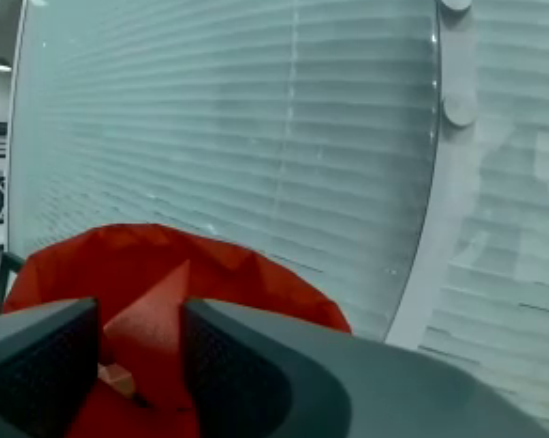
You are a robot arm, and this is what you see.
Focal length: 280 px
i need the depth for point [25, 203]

622 millimeters.

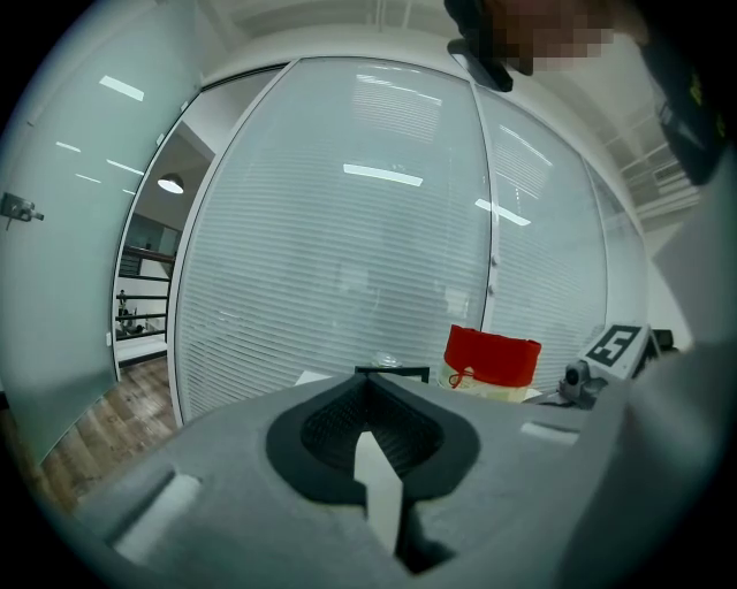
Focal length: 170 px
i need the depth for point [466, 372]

252 millimeters.

